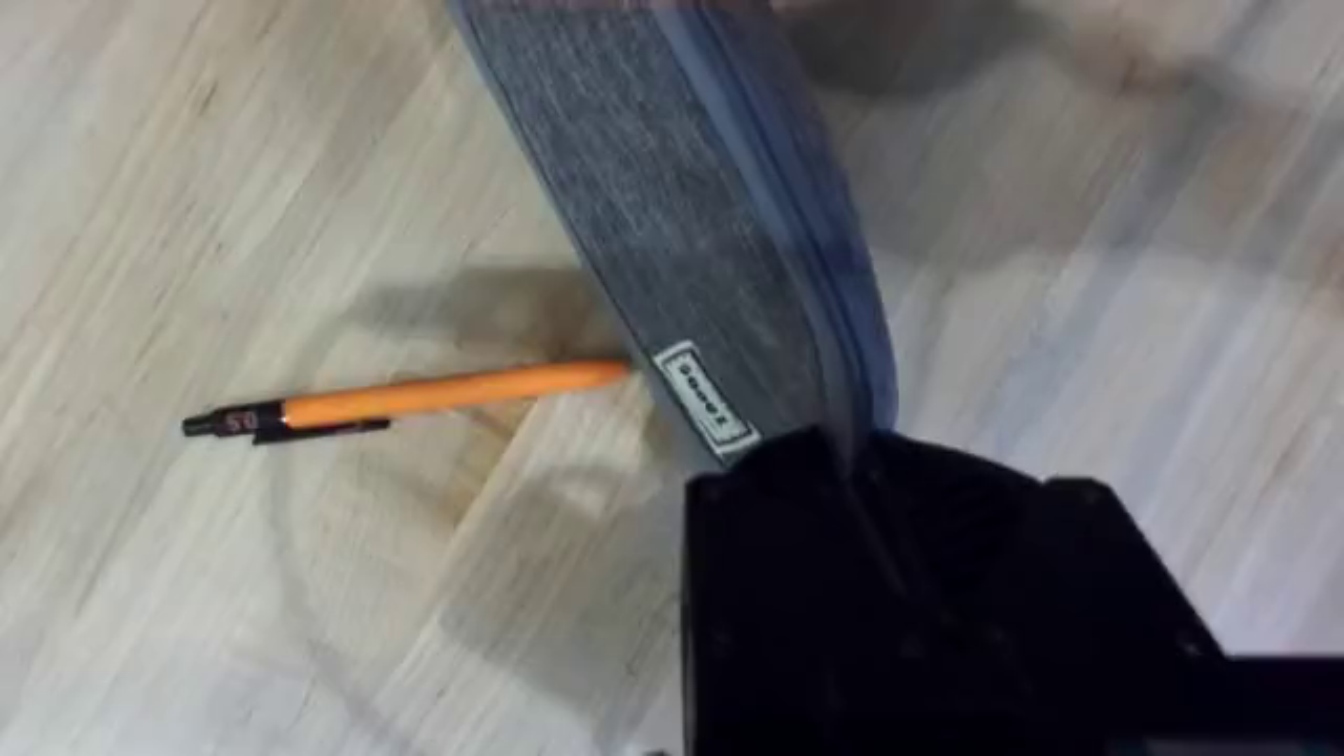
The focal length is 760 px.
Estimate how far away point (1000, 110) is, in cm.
27.8
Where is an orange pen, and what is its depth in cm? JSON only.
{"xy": [358, 410], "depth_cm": 25.3}
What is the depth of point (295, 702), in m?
0.262
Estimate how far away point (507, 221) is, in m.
0.265
